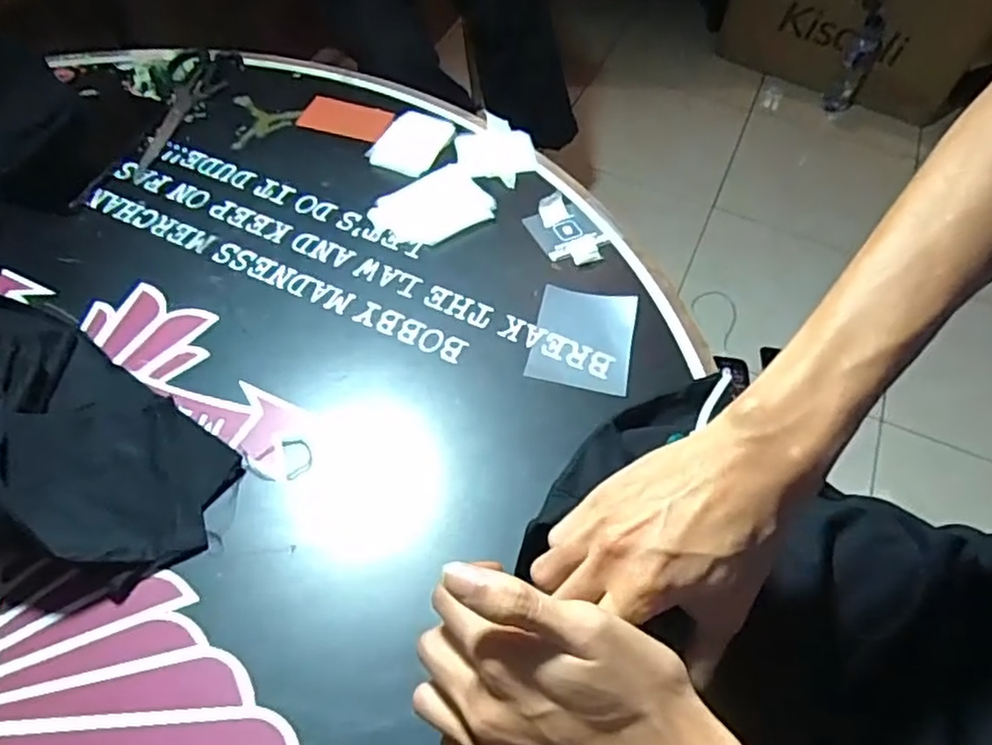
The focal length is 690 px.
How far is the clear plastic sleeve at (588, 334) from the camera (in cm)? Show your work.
Endpoints: (531, 346), (630, 359)
True span ≈ 7.9 cm
Apparent span = √((630 − 531)² + (359 − 346)²) = 100 px
Depth = focal length × true span / apparent span = 690 × 7.9 / 100 = 54.5 cm
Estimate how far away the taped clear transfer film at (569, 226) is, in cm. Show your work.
Endpoints: (540, 199), (601, 259)
True span ≈ 7.6 cm
Apparent span = √((601 − 540)² + (259 − 199)²) = 86 px
Depth = focal length × true span / apparent span = 690 × 7.6 / 86 = 61.0 cm
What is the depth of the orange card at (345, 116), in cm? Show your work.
Endpoints: (303, 110), (386, 128)
True span ≈ 8.4 cm
Apparent span = √((386 − 303)² + (128 − 110)²) = 85 px
Depth = focal length × true span / apparent span = 690 × 8.4 / 85 = 68.2 cm
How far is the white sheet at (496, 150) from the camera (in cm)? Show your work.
Endpoints: (485, 111), (536, 169)
True span ≈ 7.5 cm
Apparent span = √((536 − 485)² + (169 − 111)²) = 77 px
Depth = focal length × true span / apparent span = 690 × 7.5 / 77 = 67.2 cm
